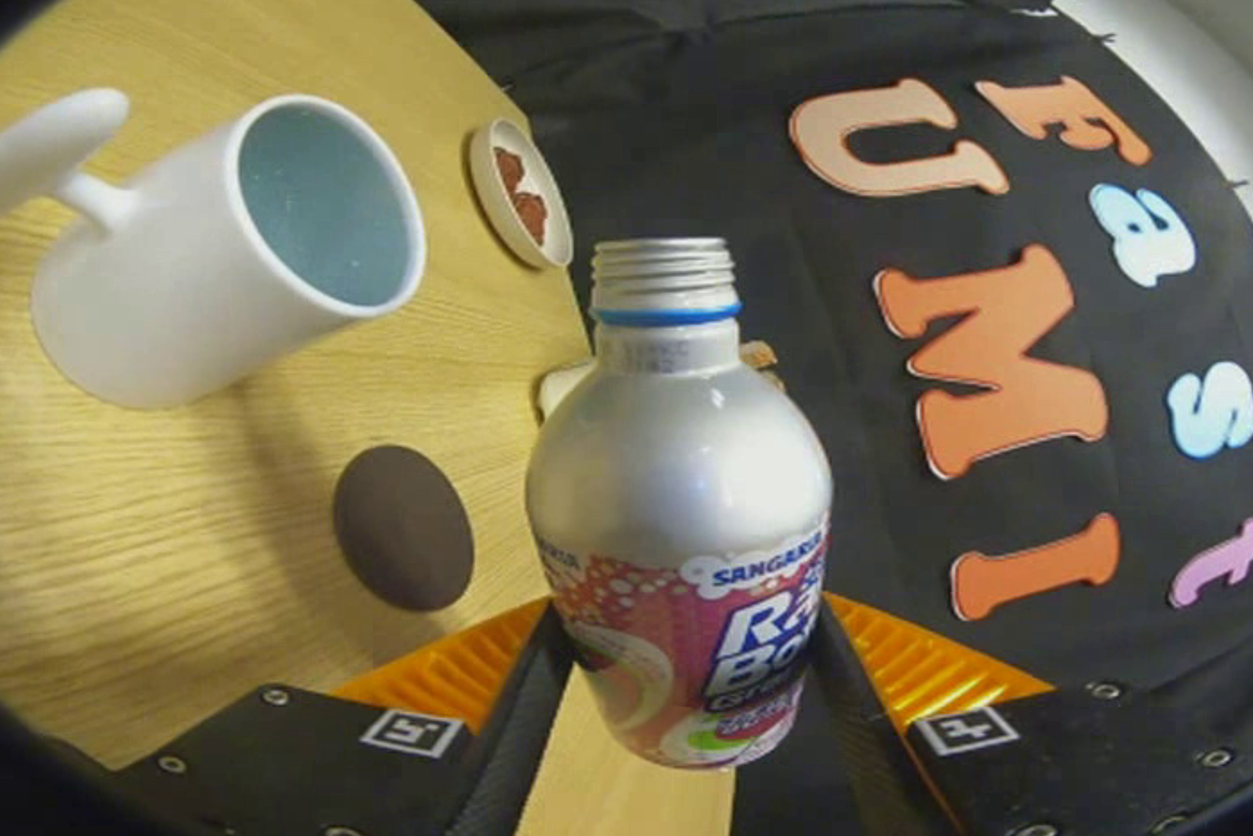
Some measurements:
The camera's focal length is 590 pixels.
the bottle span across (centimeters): 5.9
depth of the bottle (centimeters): 9.8
